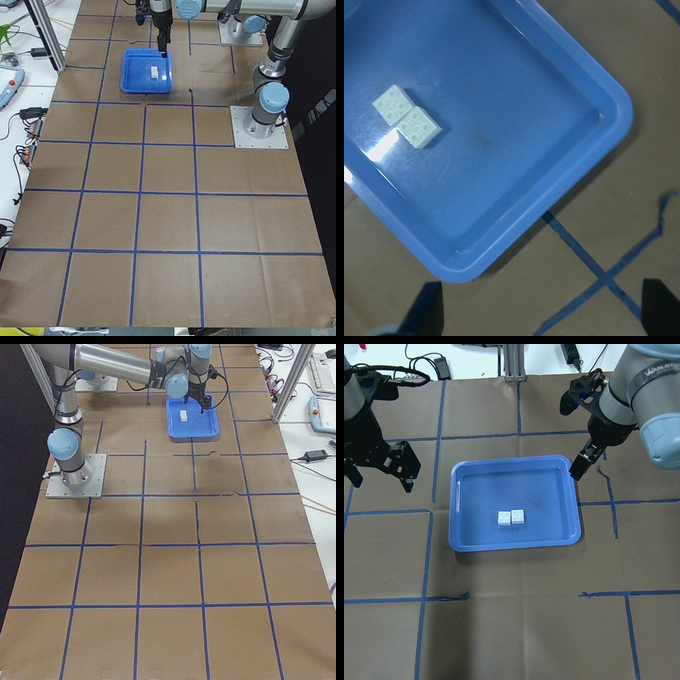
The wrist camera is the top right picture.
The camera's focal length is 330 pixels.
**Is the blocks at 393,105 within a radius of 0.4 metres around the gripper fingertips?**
Yes.

